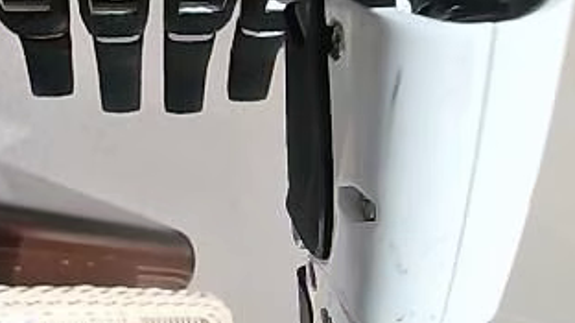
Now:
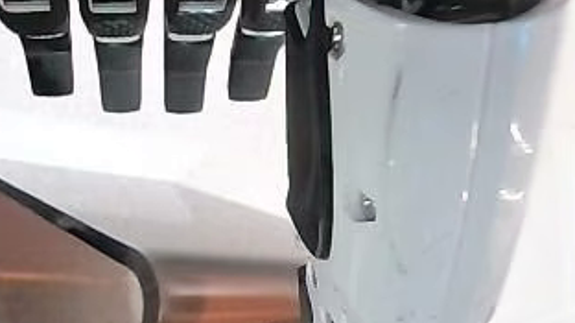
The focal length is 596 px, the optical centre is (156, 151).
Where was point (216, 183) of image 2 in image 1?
[39, 164]
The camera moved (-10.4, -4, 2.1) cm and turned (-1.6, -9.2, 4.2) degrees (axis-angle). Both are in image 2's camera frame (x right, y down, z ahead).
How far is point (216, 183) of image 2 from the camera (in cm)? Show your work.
Match in image 1: (39, 164)
Lens distortion: small
With the camera's turn undone = (39, 164) rotated by (1.6, 9.2, -4.2) degrees = (137, 152)
Disparity in x = 137 - 216 = -79 px
Pixels from centre = 137 - 156 = -19 px
Depth = (focal length * move right - pixels from centre * move ahead) / disparity = (596 * (-10.4) - (-19) * 2.1) / (-79) = (-6198.4 - (-39.9)) / (-79) = -6158.5 / (-79) = 78.0 cm
